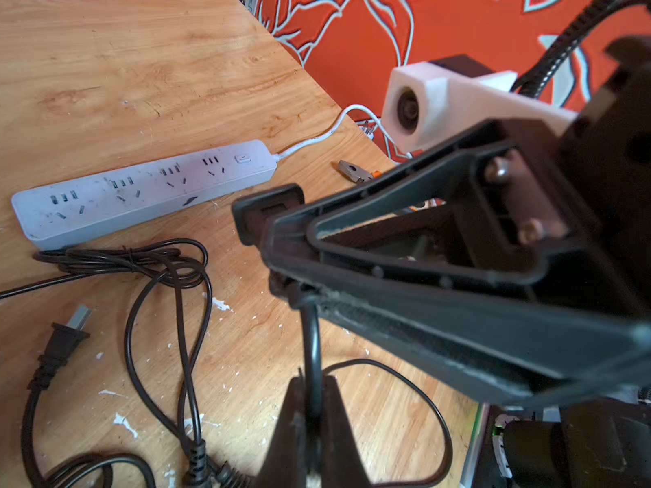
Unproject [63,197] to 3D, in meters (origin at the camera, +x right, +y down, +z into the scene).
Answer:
(-0.215, -0.036, 0.212)

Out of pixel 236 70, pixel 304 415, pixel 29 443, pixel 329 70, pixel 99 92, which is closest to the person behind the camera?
pixel 304 415

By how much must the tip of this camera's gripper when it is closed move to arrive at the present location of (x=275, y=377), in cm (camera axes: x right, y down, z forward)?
(-4.2, 6.7, 15.7)

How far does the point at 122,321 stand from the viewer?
0.22 metres

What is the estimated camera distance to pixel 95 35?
32.2 centimetres

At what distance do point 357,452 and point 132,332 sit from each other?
0.741 ft

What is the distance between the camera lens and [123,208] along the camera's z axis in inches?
9.02

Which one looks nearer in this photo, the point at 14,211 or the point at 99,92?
the point at 14,211

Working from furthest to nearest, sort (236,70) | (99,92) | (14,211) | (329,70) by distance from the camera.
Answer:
(329,70) > (236,70) > (99,92) > (14,211)

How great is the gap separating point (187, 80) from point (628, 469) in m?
0.59

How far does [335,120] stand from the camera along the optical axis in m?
0.47

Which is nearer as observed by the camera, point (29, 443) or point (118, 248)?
point (29, 443)

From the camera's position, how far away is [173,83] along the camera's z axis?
0.35 m

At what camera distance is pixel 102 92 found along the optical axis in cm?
29.4

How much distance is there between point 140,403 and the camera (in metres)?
0.20

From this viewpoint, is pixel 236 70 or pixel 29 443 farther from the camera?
pixel 236 70

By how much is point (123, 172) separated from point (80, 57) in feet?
0.60

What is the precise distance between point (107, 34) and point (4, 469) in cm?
42.8

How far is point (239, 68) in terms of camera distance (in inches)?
16.44

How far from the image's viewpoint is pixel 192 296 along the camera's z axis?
25.0cm

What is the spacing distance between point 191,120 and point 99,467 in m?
0.33

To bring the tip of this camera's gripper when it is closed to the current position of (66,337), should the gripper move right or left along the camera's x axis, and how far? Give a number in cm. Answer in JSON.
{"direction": "left", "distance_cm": 17.5}

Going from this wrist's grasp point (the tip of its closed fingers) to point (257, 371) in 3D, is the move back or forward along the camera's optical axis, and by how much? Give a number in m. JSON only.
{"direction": "forward", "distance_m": 0.152}

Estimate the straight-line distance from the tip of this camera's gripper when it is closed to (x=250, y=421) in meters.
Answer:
0.17

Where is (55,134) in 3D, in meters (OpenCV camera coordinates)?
(-0.267, -0.101, 0.253)

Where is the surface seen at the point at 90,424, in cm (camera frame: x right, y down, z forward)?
(-16.4, 11.8, 18.5)

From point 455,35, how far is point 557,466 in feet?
1.69
